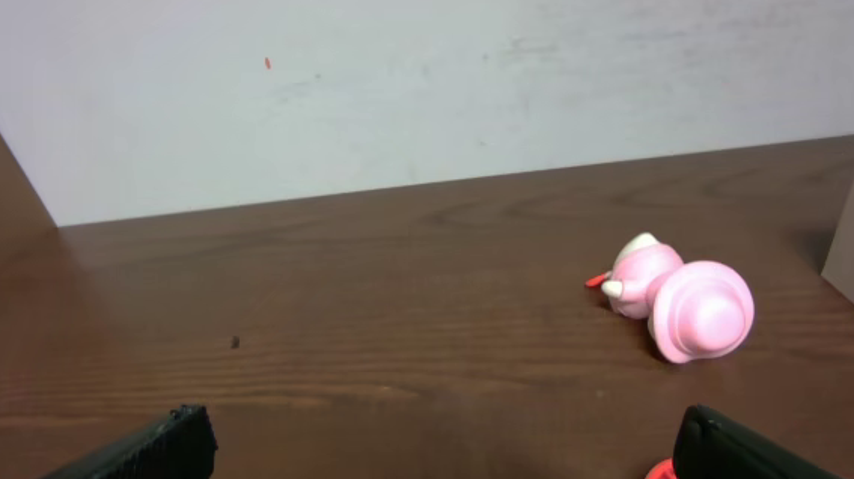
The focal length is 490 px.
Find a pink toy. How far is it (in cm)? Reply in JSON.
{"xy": [695, 300], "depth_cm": 29.3}
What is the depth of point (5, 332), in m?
0.464
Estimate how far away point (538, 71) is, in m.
0.541
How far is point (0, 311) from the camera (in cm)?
49.9
